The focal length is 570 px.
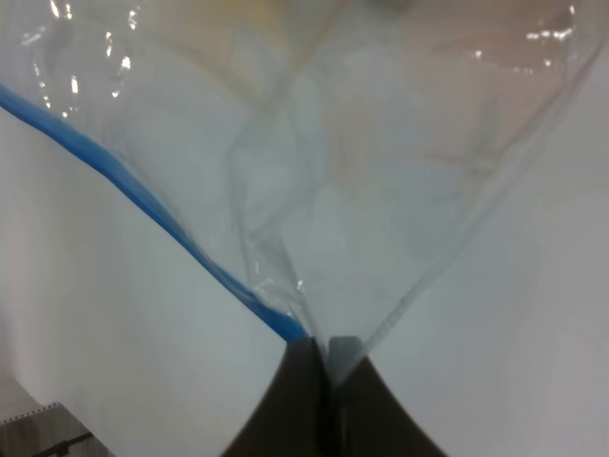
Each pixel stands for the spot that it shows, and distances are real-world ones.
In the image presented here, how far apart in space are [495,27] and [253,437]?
0.149 m

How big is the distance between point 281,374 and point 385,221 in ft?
0.414

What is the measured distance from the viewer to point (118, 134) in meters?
0.354

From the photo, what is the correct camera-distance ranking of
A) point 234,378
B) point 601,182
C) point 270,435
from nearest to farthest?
point 270,435, point 601,182, point 234,378

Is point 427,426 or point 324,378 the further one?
point 427,426

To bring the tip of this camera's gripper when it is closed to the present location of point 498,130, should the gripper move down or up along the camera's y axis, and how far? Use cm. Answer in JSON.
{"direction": "up", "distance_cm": 6.2}

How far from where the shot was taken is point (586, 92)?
16.0 centimetres

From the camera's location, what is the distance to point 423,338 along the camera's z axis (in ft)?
0.694

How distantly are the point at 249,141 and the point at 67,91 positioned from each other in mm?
197

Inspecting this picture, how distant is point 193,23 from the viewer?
0.284m

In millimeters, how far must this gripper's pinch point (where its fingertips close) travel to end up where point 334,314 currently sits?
122

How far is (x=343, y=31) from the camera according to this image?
0.219 meters

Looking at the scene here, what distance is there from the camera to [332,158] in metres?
0.230

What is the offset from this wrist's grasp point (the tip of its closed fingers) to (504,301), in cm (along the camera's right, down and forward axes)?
(6.0, -0.9, 6.5)

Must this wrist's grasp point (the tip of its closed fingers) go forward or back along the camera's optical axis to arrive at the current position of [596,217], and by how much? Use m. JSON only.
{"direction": "forward", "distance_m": 0.041}

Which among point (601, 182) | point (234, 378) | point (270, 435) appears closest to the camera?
point (270, 435)

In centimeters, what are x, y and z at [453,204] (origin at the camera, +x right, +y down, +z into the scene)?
(5.1, -1.0, 19.4)

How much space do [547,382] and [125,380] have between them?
0.982 ft

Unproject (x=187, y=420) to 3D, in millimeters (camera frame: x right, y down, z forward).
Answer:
(-68, 111, 342)

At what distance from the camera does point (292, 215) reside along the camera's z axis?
0.832 ft

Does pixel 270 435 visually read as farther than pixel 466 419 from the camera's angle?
No

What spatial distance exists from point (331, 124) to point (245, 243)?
0.266 ft

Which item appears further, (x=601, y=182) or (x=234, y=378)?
(x=234, y=378)

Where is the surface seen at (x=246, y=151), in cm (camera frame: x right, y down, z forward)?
(-2.6, -3.8, 26.7)

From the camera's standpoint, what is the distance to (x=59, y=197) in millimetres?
433

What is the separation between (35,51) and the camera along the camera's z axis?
42.4cm

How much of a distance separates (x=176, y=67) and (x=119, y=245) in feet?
0.438
